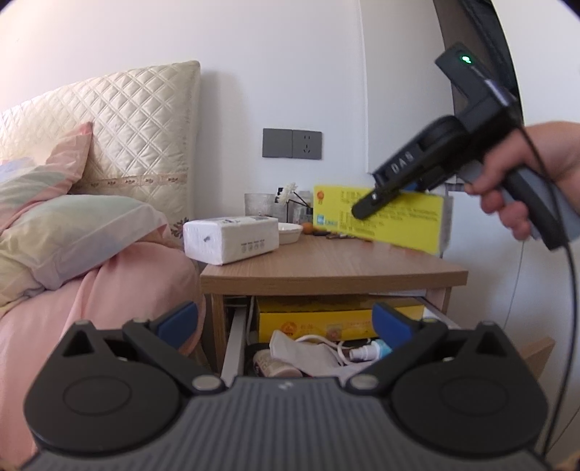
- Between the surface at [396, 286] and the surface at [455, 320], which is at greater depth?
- the surface at [455, 320]
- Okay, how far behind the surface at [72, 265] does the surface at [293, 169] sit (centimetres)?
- 47 centimetres
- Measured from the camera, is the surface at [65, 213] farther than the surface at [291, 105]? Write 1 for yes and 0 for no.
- 0
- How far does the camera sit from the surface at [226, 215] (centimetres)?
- 75 centimetres
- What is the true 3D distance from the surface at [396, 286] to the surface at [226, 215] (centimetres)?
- 54 centimetres
